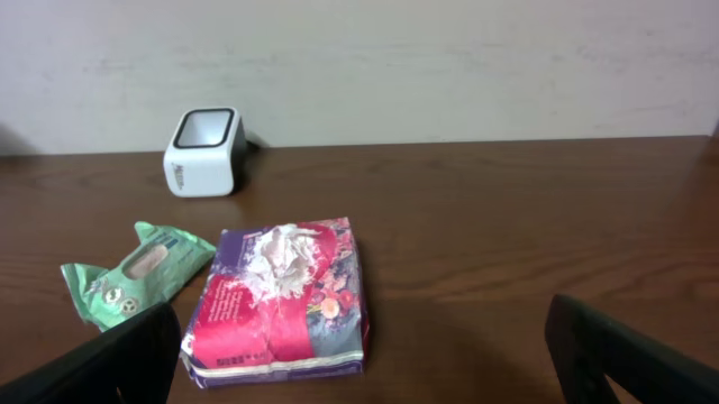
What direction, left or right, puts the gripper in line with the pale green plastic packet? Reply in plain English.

The side of the gripper that the pale green plastic packet is on is the left.

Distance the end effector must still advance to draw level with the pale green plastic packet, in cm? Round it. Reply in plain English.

Looking down the gripper's axis, the fingertips are behind the pale green plastic packet by 16 cm.

